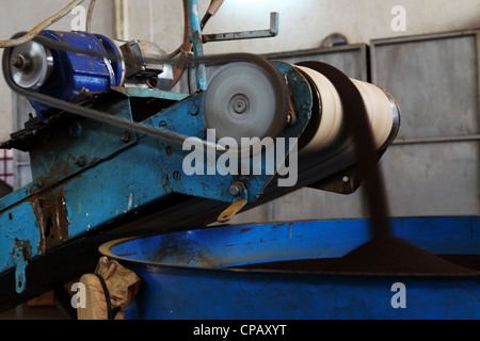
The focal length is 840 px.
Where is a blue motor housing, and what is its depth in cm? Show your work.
Pixel: (79, 68)
Opposite edges: (31, 103), (115, 44)
Apparent size = √((115 - 31)² + (103 - 44)²) = 103 px
Real size ≈ 32.4 cm
Distance from the camera = focal length × real size / apparent size = 840 × 32.4 / 103 = 264.2 cm
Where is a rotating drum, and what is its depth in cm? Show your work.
Pixel: (336, 116)
Opposite edges: (314, 108), (399, 119)
Apparent size = √((399 - 314)² + (119 - 108)²) = 86 px
Real size ≈ 24.4 cm
Distance from the camera = focal length × real size / apparent size = 840 × 24.4 / 86 = 238.3 cm
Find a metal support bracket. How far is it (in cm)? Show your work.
Pixel: (245, 33)
Opposite edges: (202, 41), (277, 26)
Apparent size = √((277 - 202)² + (41 - 26)²) = 76 px
Real size ≈ 23.7 cm
Distance from the camera = focal length × real size / apparent size = 840 × 23.7 / 76 = 261.9 cm
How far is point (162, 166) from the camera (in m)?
2.371
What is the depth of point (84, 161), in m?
2.528
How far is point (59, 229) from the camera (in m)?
2.571
